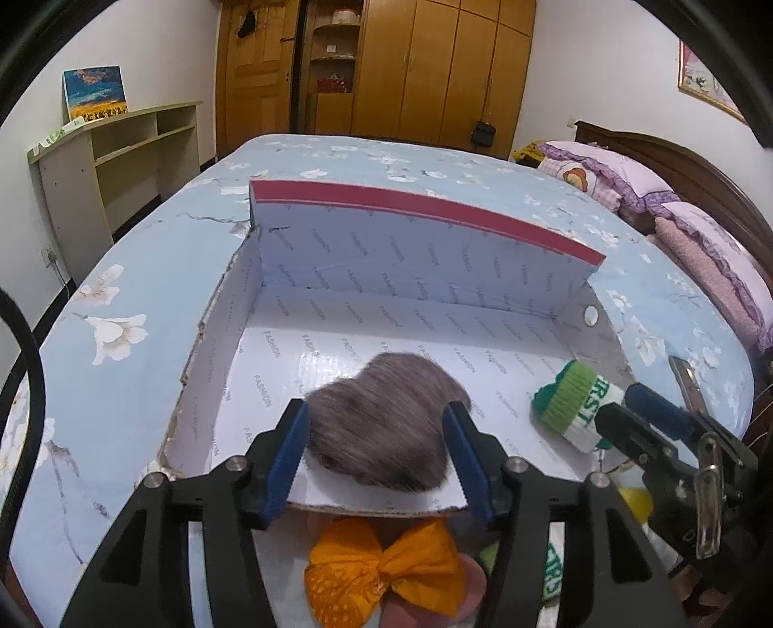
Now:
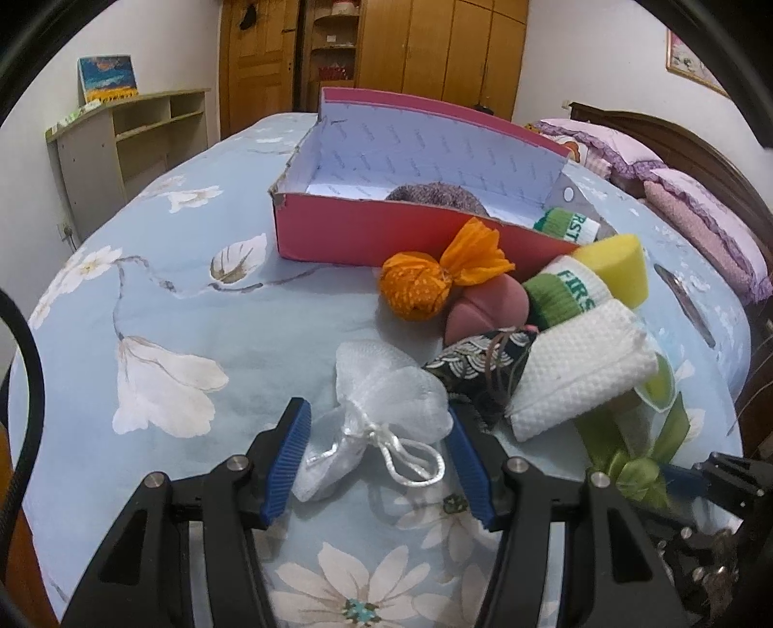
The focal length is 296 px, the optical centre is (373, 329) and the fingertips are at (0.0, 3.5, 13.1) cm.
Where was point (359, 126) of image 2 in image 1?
[308, 234]
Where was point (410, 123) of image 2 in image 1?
[382, 228]
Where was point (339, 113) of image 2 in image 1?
[279, 218]
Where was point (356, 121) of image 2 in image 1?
[304, 228]
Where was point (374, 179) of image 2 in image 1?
[330, 314]
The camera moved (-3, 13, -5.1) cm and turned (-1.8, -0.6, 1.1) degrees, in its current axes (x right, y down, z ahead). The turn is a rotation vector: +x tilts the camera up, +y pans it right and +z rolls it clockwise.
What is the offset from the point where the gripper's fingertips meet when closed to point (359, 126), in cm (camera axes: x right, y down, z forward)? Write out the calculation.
Same point in image 1: (308, 234)
Lens distortion: too large to triangulate
Depth ≈ 24.2 cm
Right of the camera ≈ -1.4 cm
Down from the camera ≈ -20.1 cm
From the fingertips = (right, down, depth) − fingertips = (-1.4, -20.1, 24.2) − (0.0, 3.5, 13.1) = (-1.4, -23.6, 11.1) cm
Between the fingers? no
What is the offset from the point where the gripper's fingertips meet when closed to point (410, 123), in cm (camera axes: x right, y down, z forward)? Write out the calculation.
Same point in image 1: (382, 228)
Lens distortion: too large to triangulate
Depth ≈ 24.0 cm
Right of the camera ≈ 3.7 cm
Down from the camera ≈ -20.5 cm
From the fingertips = (right, down, depth) − fingertips = (3.7, -20.5, 24.0) − (0.0, 3.5, 13.1) = (3.7, -24.0, 10.9) cm
Between the fingers? no
